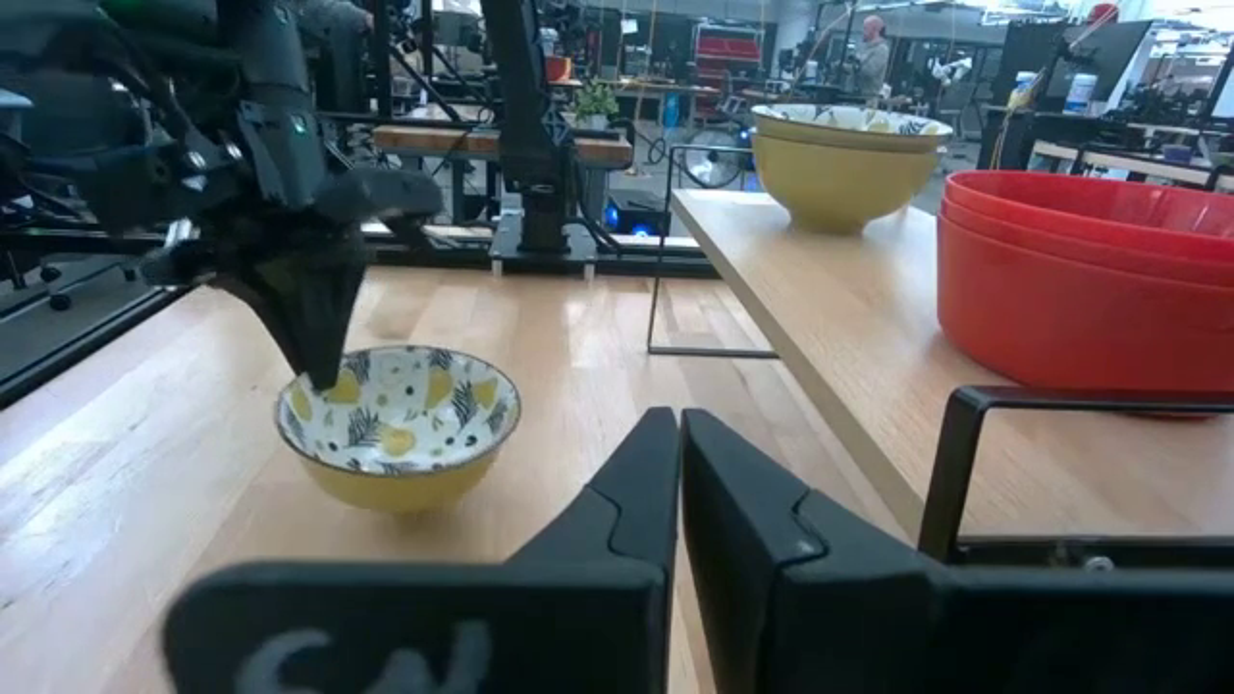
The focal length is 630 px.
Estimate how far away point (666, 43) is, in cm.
294.9
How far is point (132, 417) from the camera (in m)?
0.41
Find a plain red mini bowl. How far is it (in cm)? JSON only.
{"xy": [1069, 324], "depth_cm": 19.5}
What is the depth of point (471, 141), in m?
1.19
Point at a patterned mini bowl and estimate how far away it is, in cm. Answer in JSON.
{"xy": [396, 436], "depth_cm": 36.3}
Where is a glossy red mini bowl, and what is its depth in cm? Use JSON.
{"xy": [1065, 247], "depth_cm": 19.0}
